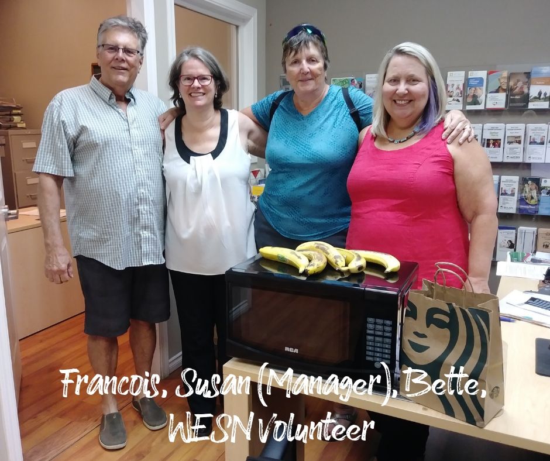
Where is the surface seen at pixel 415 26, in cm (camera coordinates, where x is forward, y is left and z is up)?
(282, -84, 122)

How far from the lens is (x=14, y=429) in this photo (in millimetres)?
1677

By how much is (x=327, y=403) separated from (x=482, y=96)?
188cm

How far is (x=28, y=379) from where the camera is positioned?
2.52 m

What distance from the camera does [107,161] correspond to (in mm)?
1755

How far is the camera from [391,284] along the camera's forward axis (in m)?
1.04

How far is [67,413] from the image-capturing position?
2221 mm

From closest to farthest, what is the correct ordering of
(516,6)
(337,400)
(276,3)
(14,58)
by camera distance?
(337,400), (516,6), (276,3), (14,58)

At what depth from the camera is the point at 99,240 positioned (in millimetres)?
1803

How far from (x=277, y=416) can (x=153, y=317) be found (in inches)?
35.7

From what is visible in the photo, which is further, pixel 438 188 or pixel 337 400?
pixel 438 188

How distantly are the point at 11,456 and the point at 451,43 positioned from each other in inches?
115

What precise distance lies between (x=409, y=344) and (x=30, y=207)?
3.45m

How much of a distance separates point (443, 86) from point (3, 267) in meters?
1.94

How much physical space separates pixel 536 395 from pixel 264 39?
9.44 ft

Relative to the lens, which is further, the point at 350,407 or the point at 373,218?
the point at 350,407

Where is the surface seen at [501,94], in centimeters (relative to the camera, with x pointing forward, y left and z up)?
(263, -126, 76)

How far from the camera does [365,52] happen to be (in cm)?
299

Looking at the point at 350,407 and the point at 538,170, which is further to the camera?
the point at 538,170

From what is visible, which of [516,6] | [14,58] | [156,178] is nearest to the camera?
[156,178]

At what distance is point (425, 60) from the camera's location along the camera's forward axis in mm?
1431

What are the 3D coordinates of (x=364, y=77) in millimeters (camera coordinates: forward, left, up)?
(3008, -571, 972)

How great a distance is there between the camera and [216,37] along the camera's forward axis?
3.10 meters
